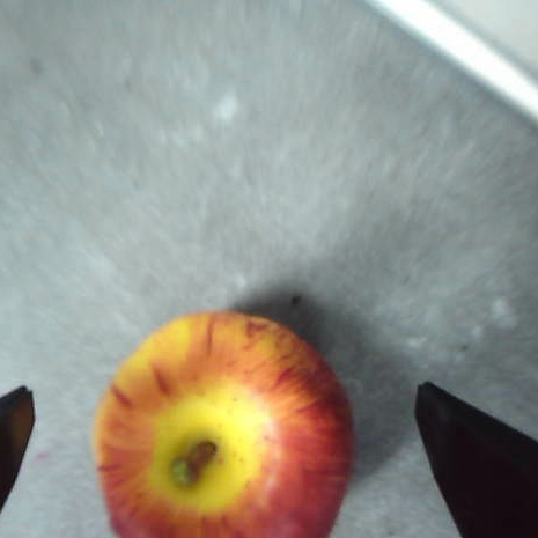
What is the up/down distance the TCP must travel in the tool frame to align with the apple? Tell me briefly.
Estimate: 0.008 m down.

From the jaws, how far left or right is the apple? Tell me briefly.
Maybe 0.001 m left.

